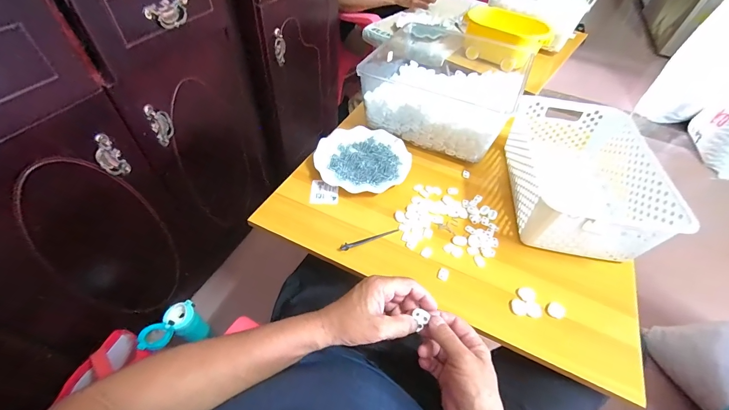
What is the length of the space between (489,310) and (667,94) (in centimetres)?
204.7

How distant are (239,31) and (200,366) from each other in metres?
0.708

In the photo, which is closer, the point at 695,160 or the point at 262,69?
the point at 262,69

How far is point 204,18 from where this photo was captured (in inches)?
25.16

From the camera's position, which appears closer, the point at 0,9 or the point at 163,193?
the point at 0,9

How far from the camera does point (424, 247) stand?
1.690ft

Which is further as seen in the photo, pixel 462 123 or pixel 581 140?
pixel 581 140

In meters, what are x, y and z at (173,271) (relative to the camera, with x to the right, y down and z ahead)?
(-0.497, 0.174, 0.830)

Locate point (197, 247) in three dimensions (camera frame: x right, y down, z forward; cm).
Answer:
(-44.9, 11.4, 86.0)

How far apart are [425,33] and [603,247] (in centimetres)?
83.8

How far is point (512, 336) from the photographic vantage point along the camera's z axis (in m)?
0.444

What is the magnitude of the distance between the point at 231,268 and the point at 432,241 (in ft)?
2.394

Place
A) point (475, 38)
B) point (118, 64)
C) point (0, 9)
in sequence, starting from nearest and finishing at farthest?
point (0, 9), point (118, 64), point (475, 38)

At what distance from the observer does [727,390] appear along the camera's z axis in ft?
2.415

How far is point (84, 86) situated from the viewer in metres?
0.488

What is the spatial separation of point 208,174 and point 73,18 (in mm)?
404

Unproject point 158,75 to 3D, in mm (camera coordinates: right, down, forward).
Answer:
(-384, -241, 594)

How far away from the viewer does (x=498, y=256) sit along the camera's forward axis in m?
0.507

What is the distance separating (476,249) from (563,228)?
0.127 metres

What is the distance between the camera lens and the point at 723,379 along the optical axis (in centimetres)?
75.7

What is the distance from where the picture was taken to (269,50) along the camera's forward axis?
0.794 m

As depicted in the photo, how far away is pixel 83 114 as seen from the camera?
503mm

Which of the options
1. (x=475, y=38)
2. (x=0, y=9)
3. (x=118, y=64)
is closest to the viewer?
(x=0, y=9)
